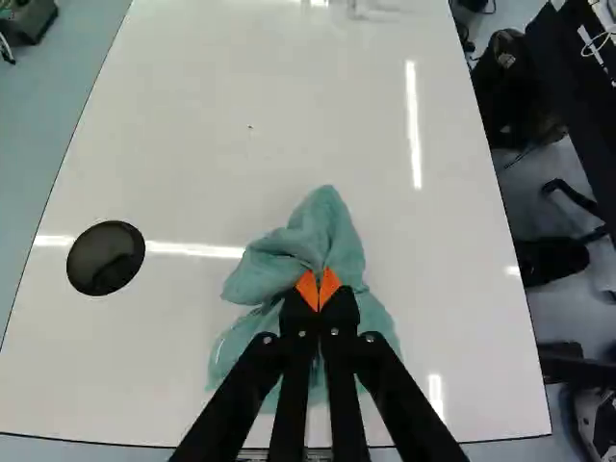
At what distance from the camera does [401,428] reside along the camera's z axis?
0.300 ft

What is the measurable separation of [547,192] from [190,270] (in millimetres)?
1725

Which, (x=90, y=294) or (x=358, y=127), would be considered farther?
(x=358, y=127)

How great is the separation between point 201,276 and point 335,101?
1.025 ft

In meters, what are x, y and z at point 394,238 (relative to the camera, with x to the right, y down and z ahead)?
(0.097, -0.002, 0.291)

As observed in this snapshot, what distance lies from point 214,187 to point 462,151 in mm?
354

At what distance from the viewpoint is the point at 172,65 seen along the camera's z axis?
0.36 metres

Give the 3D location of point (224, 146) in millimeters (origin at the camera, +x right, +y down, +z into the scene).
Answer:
(-128, -129, 318)

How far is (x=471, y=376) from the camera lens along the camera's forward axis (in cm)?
24.8

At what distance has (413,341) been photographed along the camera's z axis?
0.840ft

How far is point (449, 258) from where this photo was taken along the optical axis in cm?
28.7

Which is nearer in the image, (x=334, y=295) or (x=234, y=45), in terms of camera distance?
(x=334, y=295)

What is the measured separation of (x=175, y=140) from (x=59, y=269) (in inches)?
8.26

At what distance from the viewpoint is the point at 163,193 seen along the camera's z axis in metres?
0.29

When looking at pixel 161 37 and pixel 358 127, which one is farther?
pixel 161 37

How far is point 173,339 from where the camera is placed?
0.802 ft

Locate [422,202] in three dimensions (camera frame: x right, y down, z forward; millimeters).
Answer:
(140, -50, 308)

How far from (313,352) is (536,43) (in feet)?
3.54

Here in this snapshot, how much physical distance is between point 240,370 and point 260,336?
0.82 inches

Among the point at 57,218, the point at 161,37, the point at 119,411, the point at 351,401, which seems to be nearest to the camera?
the point at 351,401

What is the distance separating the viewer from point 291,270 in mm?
189

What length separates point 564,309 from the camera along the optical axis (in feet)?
3.51

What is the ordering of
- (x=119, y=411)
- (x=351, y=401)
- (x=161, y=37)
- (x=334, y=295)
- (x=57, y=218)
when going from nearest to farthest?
(x=351, y=401) < (x=334, y=295) < (x=119, y=411) < (x=57, y=218) < (x=161, y=37)
